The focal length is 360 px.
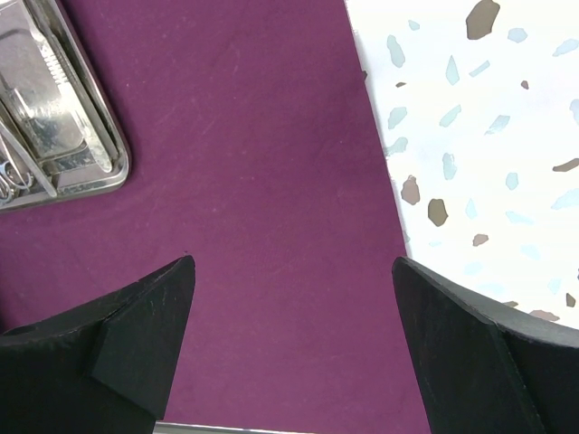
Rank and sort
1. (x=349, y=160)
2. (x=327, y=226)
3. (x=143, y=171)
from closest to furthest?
(x=349, y=160) → (x=327, y=226) → (x=143, y=171)

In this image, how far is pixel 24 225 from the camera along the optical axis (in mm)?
360

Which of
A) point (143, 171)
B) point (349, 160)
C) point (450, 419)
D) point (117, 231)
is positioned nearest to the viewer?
point (450, 419)

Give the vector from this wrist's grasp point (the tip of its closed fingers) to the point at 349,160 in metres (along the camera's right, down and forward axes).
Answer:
(0.036, -0.059, 0.086)

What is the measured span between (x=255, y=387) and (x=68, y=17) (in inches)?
14.29

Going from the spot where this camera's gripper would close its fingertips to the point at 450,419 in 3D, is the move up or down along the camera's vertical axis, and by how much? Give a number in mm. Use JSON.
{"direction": "down", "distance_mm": 35}

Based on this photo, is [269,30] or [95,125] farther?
[95,125]

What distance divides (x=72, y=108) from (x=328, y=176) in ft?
0.68

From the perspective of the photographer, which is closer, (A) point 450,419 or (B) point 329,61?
(A) point 450,419

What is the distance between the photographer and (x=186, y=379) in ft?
1.34

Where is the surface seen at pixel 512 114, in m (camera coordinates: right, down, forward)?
(0.121, -0.061, 0.198)

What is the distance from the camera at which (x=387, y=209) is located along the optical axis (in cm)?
24.3

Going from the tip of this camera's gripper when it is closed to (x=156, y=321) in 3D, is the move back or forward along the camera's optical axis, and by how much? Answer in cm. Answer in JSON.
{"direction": "back", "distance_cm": 4.2}

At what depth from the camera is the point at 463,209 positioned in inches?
9.06

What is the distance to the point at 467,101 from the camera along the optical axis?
201mm

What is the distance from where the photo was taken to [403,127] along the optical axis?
8.56 inches

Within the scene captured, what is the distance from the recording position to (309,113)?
228 millimetres

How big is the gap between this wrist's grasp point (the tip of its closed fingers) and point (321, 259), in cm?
13.0

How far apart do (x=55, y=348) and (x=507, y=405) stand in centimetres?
8.7

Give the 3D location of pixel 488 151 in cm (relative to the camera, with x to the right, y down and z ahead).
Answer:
(11.4, -4.2, 21.0)

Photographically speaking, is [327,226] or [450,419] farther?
[327,226]

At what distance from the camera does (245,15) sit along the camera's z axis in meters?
0.21

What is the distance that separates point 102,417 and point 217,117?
0.20m

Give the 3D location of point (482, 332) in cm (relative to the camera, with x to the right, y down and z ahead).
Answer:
(4.1, 2.4, 7.9)

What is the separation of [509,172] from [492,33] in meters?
0.08

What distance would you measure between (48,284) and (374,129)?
395 millimetres

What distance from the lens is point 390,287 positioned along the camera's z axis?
272 millimetres
